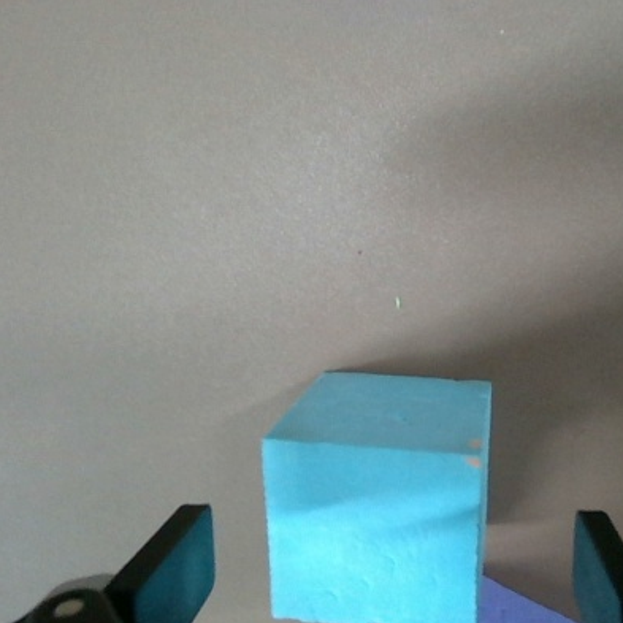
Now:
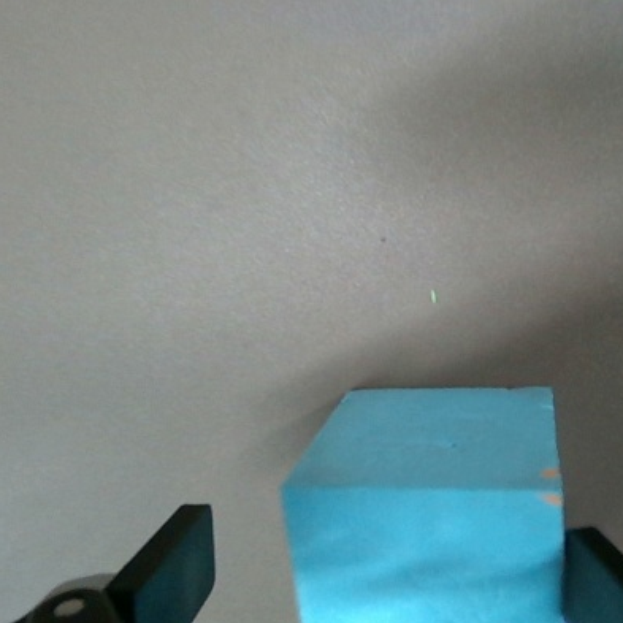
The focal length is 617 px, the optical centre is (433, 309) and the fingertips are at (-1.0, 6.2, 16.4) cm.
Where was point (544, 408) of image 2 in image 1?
[482, 397]
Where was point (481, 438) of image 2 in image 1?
[426, 415]
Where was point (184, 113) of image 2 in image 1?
[201, 133]
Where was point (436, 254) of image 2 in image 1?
[403, 268]
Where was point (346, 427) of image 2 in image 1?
[318, 399]
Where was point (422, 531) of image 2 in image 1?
[371, 482]
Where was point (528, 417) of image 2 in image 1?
[468, 403]
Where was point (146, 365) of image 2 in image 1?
[150, 341]
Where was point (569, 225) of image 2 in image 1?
[515, 253]
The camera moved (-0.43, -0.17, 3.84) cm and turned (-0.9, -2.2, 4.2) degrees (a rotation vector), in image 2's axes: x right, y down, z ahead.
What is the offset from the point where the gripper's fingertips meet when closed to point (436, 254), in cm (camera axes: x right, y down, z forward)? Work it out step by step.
In image 1: (403, 268)
Lens distortion: small, but the parallax is too slight for a reliable depth
Depth ≈ 17.6 cm
Right of the camera = (x - centre x) * depth / focal length = (436 - 433) * 17.6 / 617 = 0.1 cm
Down from the camera = (y - centre y) * depth / focal length = (254 - 309) * 17.6 / 617 = -1.6 cm
Offset = (right, down, depth) - fingertips = (0.1, -1.6, 17.6) - (-1.0, 6.2, 16.4) = (1.1, -7.8, 1.2) cm
Between the fingers? no
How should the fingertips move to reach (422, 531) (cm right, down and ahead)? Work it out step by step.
In image 1: (371, 482)
Lens distortion: small
With the camera's turn undone = (371, 482) rotated by (0.9, 2.2, -4.2) degrees = (407, 474)
Shift in y = 474 - 531 = -57 px
Pixels from centre = 474 - 309 = 165 px
Depth = (focal length * move down - pixels from centre * move ahead) / shift = (617 * (-0.17) - 165 * 3.84) / (-57) = (-104.89 - 633.6) / (-57) = -738.49 / (-57) = 13.0 cm
Right of the camera = (x - centre x) * depth / focal length = (422 - 433) * 13.0 / 617 = -0.2 cm
Down from the camera = (y - centre y) * depth / focal length = (531 - 309) * 13.0 / 617 = 4.7 cm
Offset = (right, down, depth) - fingertips = (-0.2, 4.7, 13.0) - (-1.0, 6.2, 16.4) = (0.8, -1.5, -3.4) cm
Between the fingers? no
